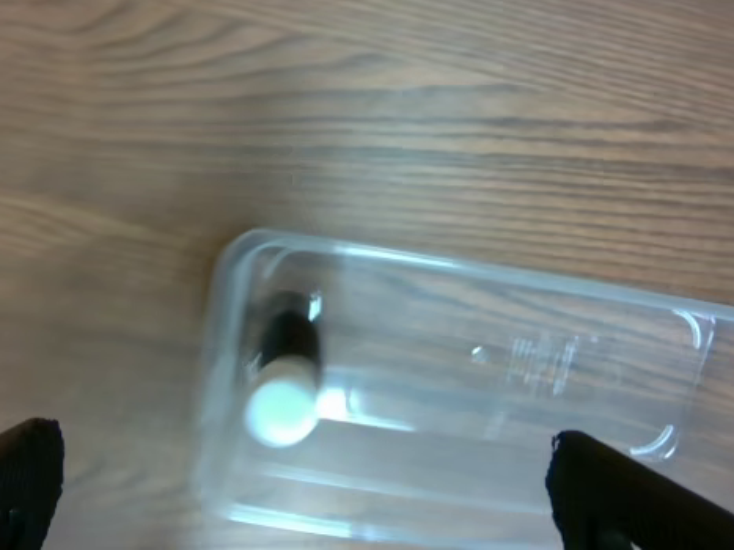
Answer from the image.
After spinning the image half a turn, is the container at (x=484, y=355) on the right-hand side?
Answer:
no
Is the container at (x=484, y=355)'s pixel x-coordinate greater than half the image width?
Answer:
yes
